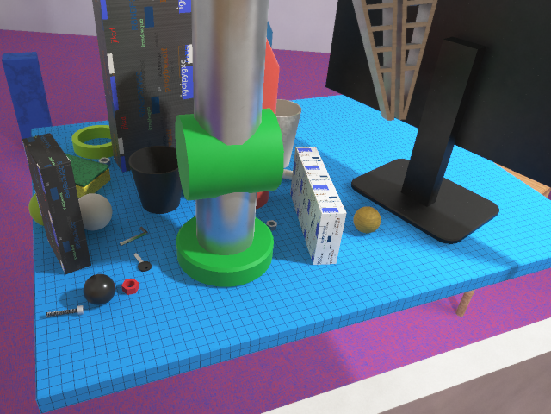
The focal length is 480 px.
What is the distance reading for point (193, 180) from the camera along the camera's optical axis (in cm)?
55.1

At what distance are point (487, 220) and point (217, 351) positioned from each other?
516 millimetres

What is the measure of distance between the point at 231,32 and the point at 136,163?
355mm

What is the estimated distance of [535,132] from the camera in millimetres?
686

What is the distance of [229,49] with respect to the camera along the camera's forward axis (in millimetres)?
491

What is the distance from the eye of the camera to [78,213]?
609 millimetres

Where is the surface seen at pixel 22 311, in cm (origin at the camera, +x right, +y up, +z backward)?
(-86.4, -35.7, -158.9)

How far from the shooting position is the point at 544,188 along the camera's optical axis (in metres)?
1.62

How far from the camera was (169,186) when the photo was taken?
74.1 cm

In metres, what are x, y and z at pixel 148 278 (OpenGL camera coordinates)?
(-0.177, -0.099, -0.654)

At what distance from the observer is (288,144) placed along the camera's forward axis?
890mm

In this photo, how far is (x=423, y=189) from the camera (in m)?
0.83

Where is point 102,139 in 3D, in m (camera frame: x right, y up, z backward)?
(-0.357, 0.139, -0.964)

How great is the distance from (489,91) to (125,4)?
56.0cm

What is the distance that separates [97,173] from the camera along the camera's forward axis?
31.51 inches

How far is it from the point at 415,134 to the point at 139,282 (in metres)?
0.72

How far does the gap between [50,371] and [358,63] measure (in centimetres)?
69.3
